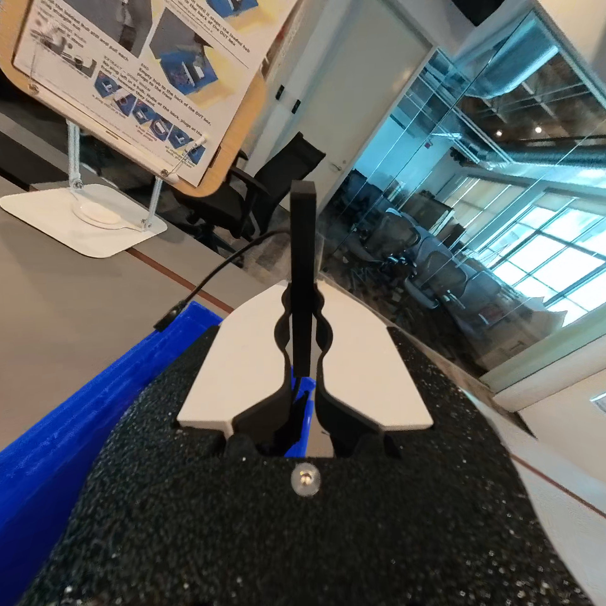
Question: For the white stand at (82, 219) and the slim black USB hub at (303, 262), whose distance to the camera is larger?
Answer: The white stand

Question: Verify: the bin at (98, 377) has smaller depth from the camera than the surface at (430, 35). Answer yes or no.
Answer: Yes

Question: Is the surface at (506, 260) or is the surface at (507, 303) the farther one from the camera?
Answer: The surface at (506, 260)

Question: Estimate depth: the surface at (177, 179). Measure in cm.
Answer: About 43.8 cm

